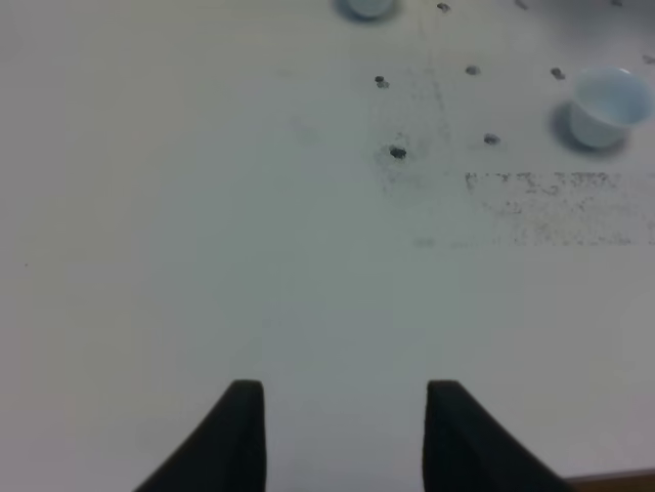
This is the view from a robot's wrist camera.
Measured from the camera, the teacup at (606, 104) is 40 centimetres away.
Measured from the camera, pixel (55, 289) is 33 centimetres away.
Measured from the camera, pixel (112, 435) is 29 centimetres away.
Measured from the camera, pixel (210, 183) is 37 centimetres away.
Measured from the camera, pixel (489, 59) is 43 centimetres away.
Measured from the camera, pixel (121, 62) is 42 centimetres away.
